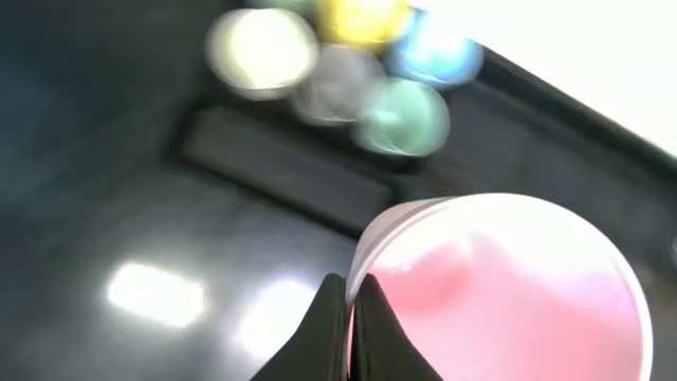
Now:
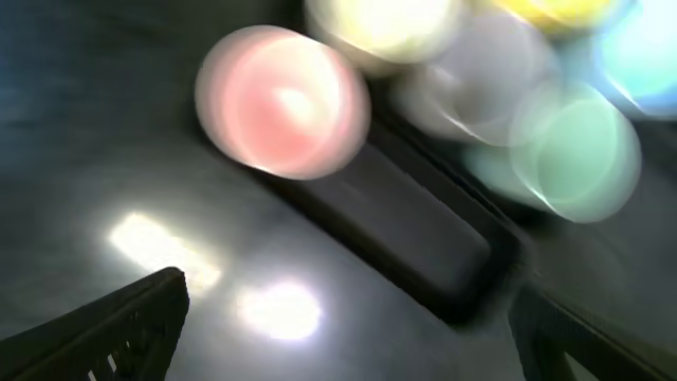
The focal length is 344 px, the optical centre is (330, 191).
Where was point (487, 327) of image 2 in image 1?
hidden
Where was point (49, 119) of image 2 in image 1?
[99, 159]
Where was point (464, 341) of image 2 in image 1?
hidden
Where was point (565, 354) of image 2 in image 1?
on the gripper
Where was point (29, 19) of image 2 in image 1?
[79, 95]
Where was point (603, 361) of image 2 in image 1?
on the gripper
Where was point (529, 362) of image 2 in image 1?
on the gripper
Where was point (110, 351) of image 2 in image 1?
on the gripper
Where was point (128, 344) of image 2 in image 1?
on the gripper
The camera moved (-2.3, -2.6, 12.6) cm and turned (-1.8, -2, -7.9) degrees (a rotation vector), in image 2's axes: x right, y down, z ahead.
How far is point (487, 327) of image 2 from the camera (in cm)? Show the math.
Match in image 1: hidden, so can't triangulate
Depth ≈ 30.9 cm
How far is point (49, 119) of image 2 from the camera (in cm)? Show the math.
Match in image 1: (99, 159)
Lens distortion: small
With the camera's turn undone = (99, 159) rotated by (1.8, 2, 7.9) degrees = (122, 119)
Shift in x = 122 − 49 = 73 px
Pixels from centre = 122 − 330 = -208 px
Depth = (focal length × move right − pixels from centre × move ahead) ÷ shift = (344 × (-2.3) − (-208) × 12.6) ÷ 73 = (-791.2 − (-2620.8)) ÷ 73 = 1829.6 ÷ 73 = 25.1 cm
